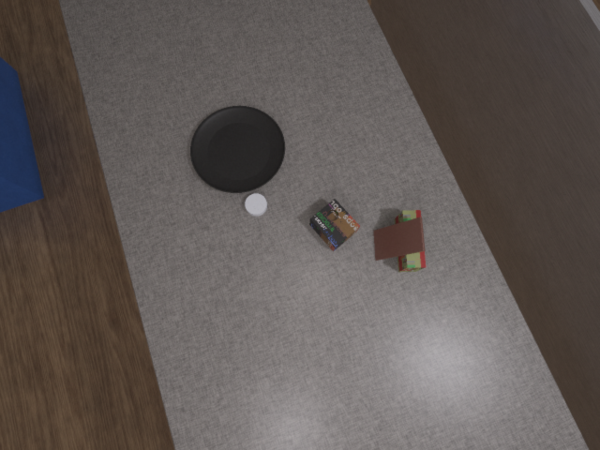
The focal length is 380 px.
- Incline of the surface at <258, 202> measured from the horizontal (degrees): 0
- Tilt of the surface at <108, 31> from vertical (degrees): 90
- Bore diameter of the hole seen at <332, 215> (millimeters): 21
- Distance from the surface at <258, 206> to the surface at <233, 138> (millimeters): 155
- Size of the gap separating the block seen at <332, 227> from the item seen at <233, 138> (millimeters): 111
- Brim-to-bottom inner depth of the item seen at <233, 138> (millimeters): 12
